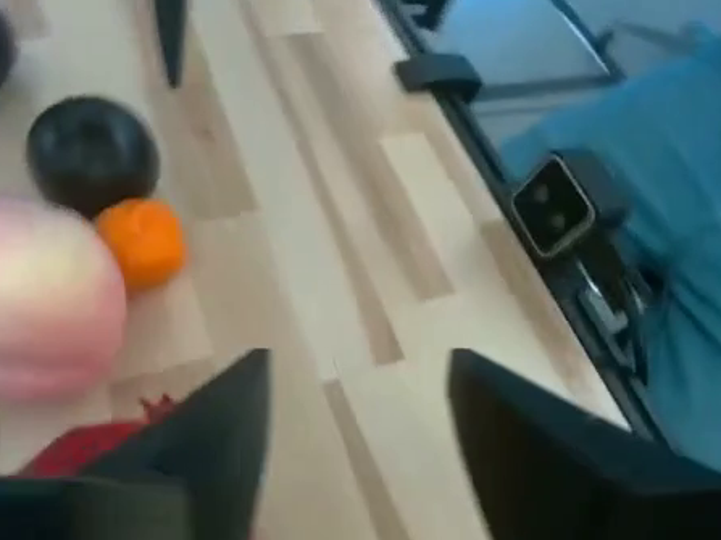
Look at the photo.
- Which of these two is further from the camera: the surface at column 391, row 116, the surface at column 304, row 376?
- The surface at column 391, row 116
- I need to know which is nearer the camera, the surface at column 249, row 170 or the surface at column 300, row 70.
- The surface at column 249, row 170
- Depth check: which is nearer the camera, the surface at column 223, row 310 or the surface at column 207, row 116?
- The surface at column 223, row 310
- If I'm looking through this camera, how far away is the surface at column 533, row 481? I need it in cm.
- 7.4 cm
